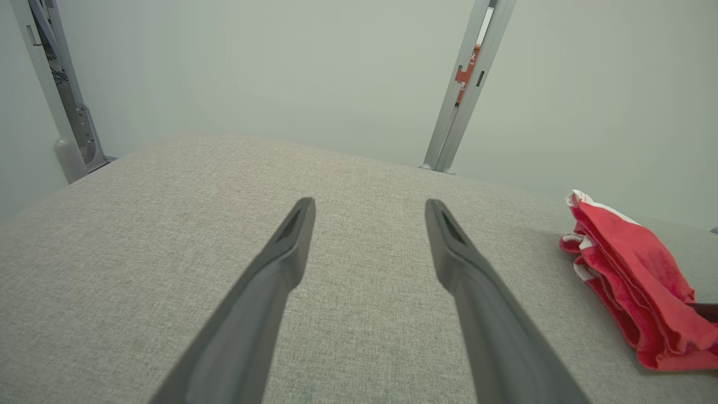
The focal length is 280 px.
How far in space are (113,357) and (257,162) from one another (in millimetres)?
254

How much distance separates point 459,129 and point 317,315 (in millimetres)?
643

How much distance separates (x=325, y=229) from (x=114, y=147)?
943 mm

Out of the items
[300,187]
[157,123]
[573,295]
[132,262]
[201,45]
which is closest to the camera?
[132,262]

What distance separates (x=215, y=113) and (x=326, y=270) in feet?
2.28

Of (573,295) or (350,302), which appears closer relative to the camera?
(350,302)

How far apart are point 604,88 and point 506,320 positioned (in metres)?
0.84

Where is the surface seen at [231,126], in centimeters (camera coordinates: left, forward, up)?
(36.3, 75.9, 18.4)

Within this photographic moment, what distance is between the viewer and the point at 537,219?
1.173 ft

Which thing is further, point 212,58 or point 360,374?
point 212,58

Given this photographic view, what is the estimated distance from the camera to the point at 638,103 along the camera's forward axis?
643mm

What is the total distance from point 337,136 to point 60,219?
58.4 centimetres

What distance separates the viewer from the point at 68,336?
0.523ft

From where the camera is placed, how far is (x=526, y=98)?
65.8cm

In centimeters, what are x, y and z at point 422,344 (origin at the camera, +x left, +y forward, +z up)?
(-4.3, 19.2, -10.8)

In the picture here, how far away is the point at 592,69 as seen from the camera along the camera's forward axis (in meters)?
0.61

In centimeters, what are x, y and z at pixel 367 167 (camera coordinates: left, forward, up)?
(-0.8, 41.4, 3.8)

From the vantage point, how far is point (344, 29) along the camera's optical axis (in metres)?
0.61

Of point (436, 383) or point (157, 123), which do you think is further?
point (157, 123)

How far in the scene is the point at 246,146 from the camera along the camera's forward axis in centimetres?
41.2

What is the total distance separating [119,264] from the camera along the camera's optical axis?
0.676 feet

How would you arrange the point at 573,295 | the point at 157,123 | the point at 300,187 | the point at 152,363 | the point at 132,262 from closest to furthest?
1. the point at 152,363
2. the point at 132,262
3. the point at 573,295
4. the point at 300,187
5. the point at 157,123

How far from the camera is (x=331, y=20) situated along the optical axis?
23.90 inches
